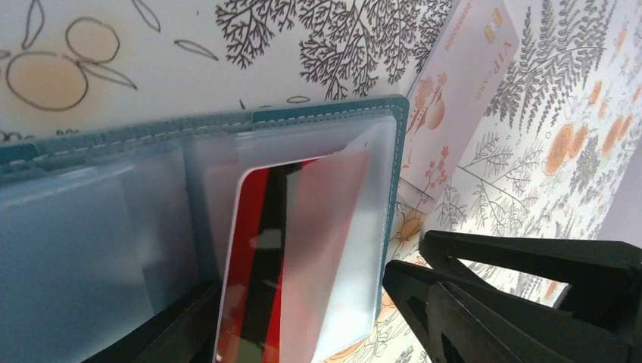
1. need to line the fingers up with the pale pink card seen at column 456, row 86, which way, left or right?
right
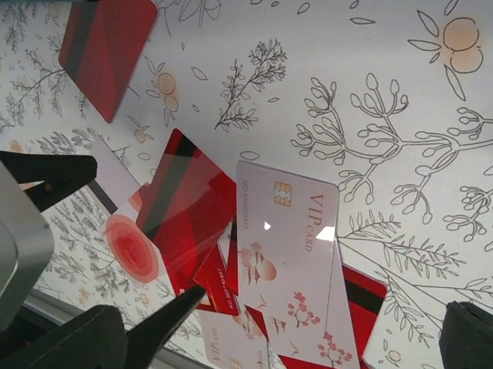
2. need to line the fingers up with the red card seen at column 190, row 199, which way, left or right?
left
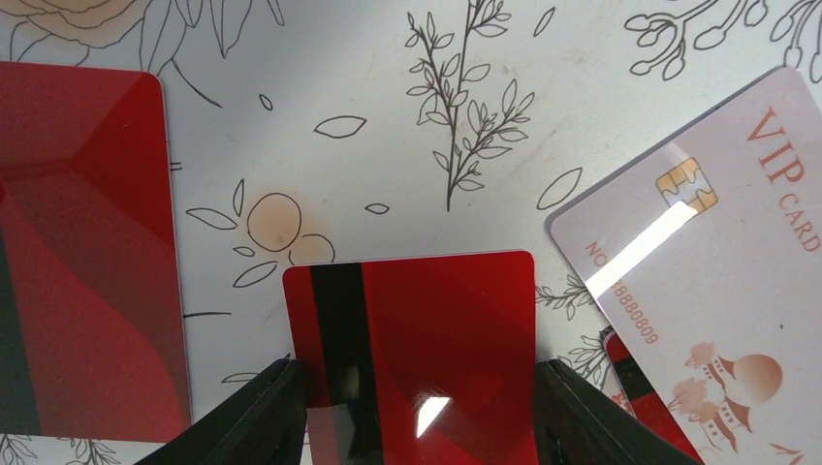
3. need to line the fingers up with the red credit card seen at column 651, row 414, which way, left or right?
right
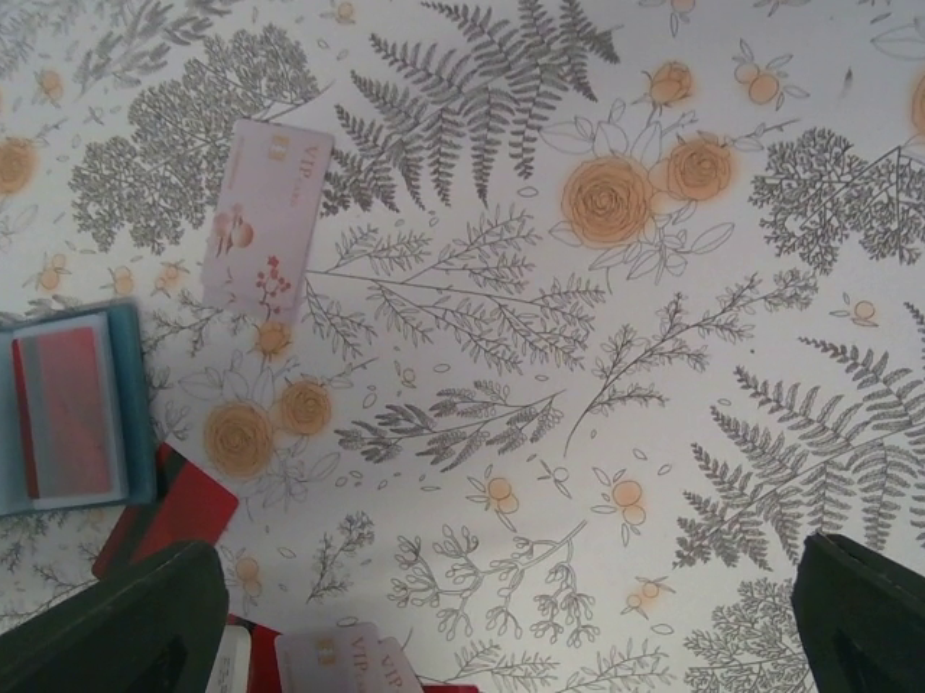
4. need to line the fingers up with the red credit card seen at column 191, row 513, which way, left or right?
left
